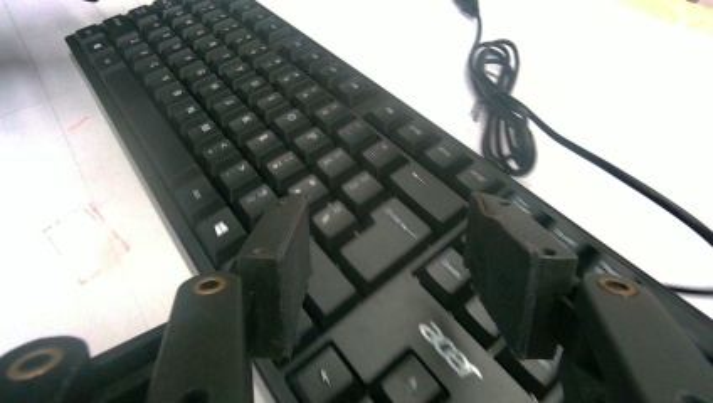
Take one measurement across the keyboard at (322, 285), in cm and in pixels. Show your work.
Actual span ≈ 13.0 cm
Opposite edges: (260, 374), (435, 126)
Span in pixels = √((435 - 260)² + (374 - 126)²) = 304 px
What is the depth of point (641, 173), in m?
0.186
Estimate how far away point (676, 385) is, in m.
0.047
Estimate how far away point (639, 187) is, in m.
0.173
